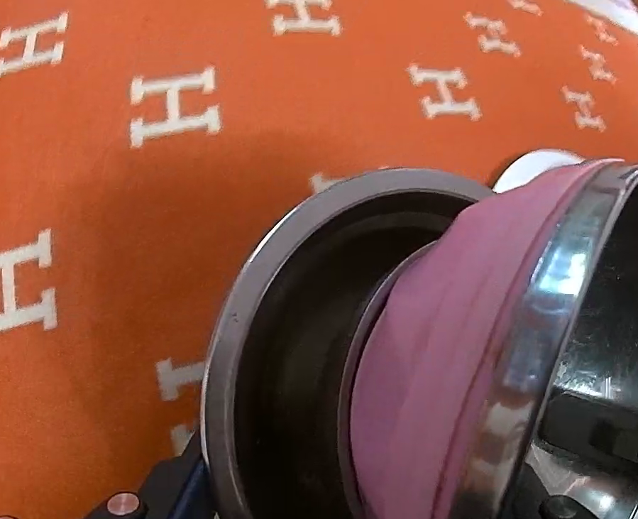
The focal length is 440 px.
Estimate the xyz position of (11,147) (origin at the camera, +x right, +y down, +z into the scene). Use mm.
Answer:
(-155, -61, 177)

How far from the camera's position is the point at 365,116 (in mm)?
244

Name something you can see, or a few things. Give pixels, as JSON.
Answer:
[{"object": "pink-sided round bowl", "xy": [412, 397]}]

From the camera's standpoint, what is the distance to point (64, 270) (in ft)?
0.556

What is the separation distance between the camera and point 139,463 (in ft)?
0.506

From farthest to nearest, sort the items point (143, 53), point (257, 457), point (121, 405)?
point (143, 53) > point (121, 405) > point (257, 457)

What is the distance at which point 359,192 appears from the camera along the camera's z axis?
0.125 m

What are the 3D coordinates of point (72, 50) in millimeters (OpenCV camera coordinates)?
(-142, -124, 203)

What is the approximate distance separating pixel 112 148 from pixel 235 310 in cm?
13.7

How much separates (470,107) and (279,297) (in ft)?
0.756

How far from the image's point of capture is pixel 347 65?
25.4cm

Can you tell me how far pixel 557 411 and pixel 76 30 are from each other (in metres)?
0.308

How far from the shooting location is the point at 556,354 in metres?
0.054

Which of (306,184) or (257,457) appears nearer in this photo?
(257,457)

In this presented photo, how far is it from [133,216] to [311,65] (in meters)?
0.137

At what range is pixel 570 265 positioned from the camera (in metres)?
0.060

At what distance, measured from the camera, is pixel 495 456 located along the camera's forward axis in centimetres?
5.3

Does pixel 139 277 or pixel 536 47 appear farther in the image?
pixel 536 47
